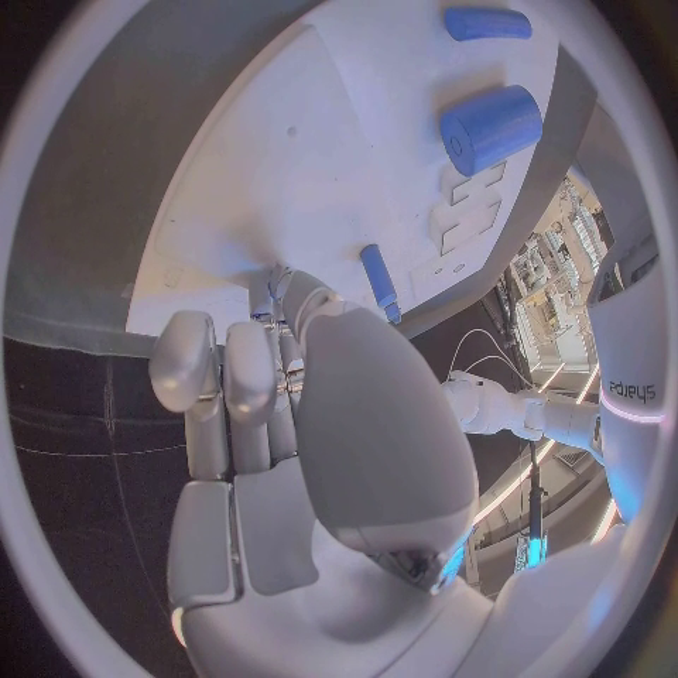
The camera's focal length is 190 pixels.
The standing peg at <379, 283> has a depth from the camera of 137 millimeters.
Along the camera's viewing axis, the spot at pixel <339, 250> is 152 millimeters out.
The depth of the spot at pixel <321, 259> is 152 millimeters.
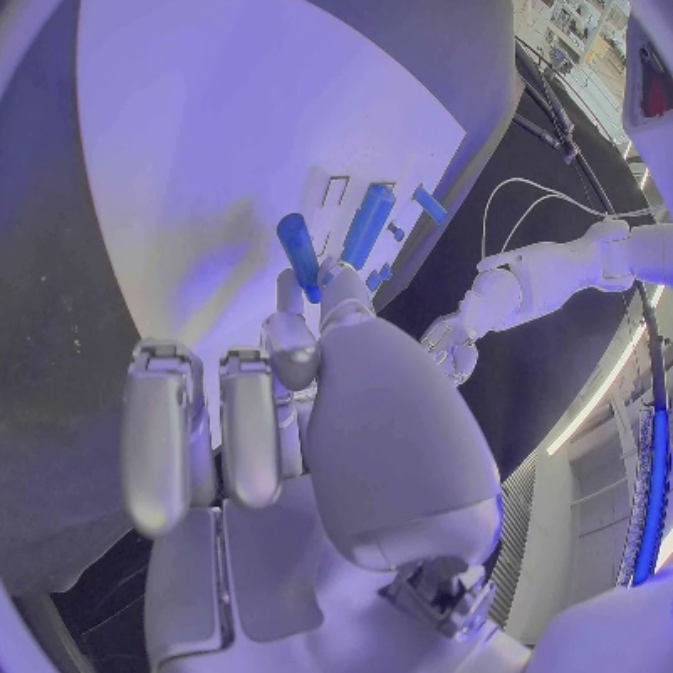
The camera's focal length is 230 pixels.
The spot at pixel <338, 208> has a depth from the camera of 145 millimeters.
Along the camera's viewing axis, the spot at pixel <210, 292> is 121 millimeters out.
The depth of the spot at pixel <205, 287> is 116 millimeters.
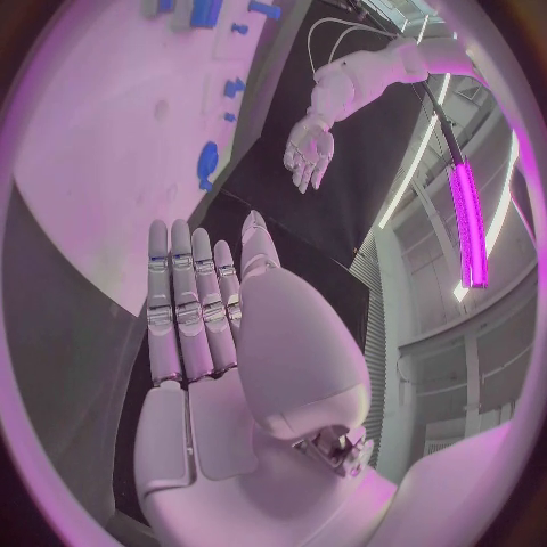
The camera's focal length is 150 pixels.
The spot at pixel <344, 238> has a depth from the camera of 1077 millimeters.
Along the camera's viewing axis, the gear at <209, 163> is 247 millimeters out.
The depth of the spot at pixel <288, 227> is 1032 millimeters.
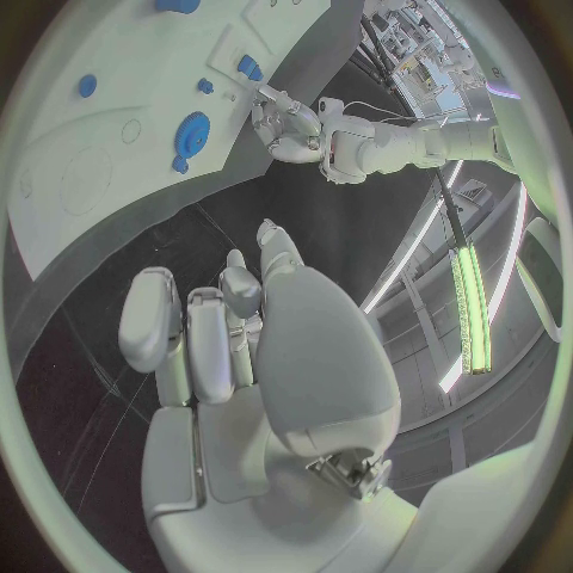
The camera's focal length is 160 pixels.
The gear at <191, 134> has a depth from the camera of 168 millimeters.
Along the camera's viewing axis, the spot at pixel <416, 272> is 2189 millimeters out.
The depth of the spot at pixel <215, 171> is 336 millimeters.
